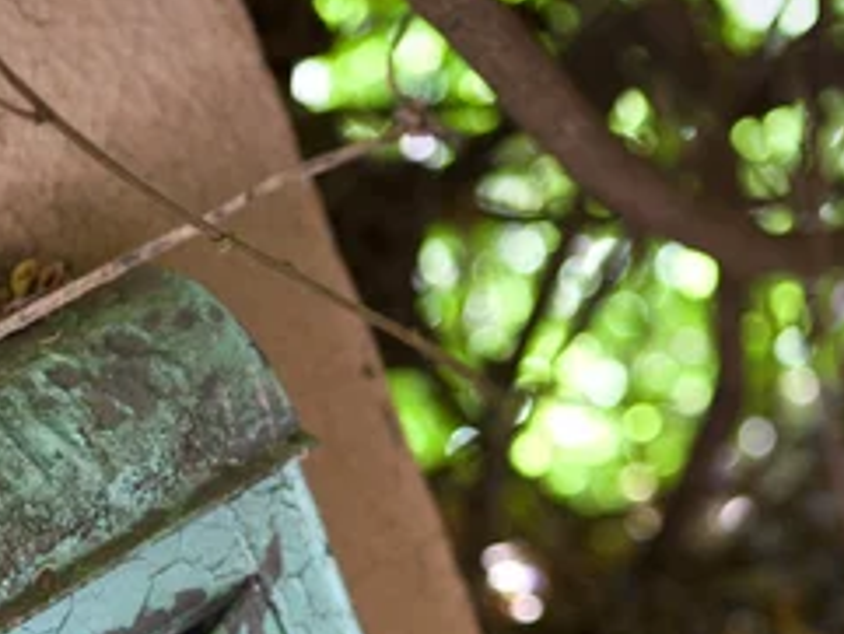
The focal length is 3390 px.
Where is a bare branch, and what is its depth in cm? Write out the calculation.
Location: (709, 422)
Edge pixels: (663, 558), (744, 285)
Span in pixels = sqrt((744 - 663)^2 + (558 - 285)^2) = 285 px
Real span ≈ 12.1 cm
Depth = focal length * real span / span in pixels = 3390 * 12.1 / 285 = 143.9 cm
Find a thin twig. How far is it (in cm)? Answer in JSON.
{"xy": [197, 218], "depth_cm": 97.6}
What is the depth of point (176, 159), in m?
1.052
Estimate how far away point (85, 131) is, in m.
1.026
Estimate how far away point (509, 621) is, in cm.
145.1
